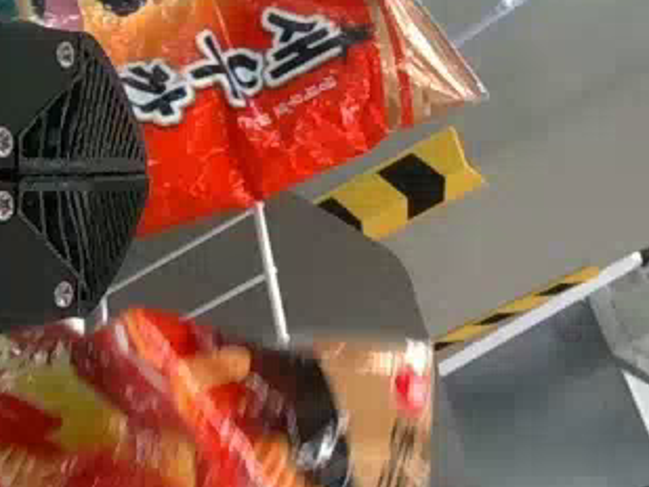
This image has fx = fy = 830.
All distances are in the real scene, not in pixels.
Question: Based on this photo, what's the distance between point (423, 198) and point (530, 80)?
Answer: about 0.29m

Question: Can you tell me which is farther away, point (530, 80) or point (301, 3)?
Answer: point (530, 80)

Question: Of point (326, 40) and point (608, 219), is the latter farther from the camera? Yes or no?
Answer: yes

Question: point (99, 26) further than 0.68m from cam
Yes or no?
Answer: no

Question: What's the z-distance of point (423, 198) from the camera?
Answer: about 1.53m

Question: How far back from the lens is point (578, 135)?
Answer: about 1.47m

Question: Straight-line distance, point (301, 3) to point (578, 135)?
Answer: about 1.28m

